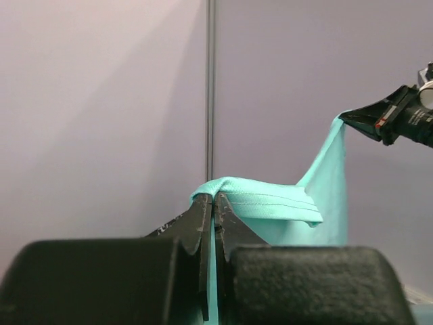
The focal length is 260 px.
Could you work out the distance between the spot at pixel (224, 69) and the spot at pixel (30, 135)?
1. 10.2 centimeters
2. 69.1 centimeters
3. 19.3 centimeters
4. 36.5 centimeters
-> 2.
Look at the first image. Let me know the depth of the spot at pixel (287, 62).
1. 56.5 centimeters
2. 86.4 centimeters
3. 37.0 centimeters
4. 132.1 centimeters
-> 2.
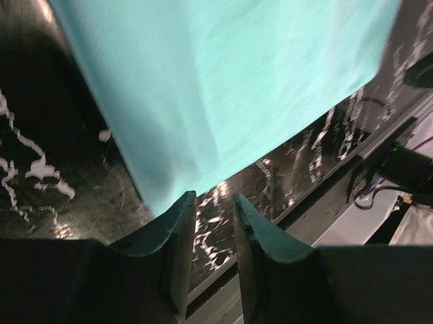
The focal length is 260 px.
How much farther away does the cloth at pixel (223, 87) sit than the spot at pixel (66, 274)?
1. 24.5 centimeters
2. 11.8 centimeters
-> 2.
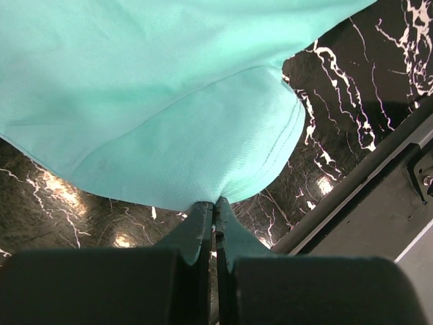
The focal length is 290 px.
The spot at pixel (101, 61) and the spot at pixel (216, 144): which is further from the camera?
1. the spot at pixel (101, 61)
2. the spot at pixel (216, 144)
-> 1.
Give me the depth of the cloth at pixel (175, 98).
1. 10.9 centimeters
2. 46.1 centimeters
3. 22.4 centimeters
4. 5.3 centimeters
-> 3.
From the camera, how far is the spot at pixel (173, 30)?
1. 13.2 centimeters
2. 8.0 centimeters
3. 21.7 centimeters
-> 3.
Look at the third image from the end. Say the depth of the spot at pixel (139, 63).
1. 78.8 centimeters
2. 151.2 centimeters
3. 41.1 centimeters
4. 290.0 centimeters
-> 1.
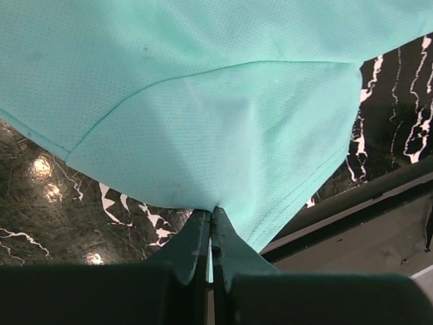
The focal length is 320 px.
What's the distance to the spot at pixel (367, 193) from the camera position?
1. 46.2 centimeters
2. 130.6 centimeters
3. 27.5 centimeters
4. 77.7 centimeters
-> 3.
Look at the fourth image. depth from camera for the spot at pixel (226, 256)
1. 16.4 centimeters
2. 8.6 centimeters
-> 2.
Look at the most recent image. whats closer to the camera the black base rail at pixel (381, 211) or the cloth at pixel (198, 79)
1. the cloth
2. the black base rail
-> 1.
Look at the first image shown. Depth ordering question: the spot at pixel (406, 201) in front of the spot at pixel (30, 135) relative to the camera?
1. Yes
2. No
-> 2.
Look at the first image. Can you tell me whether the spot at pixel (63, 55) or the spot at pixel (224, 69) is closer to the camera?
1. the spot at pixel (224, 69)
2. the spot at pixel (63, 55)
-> 2.
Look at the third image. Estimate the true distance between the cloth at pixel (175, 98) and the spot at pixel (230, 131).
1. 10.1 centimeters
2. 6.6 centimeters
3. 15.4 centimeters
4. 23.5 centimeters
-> 2.
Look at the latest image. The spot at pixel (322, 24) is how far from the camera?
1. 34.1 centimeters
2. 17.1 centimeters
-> 2.
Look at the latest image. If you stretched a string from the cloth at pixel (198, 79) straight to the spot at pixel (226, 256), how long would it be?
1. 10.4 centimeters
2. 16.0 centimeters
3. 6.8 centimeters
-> 1.
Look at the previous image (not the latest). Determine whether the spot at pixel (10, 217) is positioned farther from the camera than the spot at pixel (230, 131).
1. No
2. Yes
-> 2.
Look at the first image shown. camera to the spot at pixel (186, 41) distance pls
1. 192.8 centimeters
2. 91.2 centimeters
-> 2.
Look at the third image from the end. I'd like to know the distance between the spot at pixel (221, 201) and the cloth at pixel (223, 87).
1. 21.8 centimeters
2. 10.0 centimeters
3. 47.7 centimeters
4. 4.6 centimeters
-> 2.
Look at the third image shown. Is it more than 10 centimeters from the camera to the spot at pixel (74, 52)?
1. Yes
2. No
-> 1.
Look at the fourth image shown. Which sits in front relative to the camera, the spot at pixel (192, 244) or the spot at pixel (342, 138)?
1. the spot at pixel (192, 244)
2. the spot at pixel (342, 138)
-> 1.
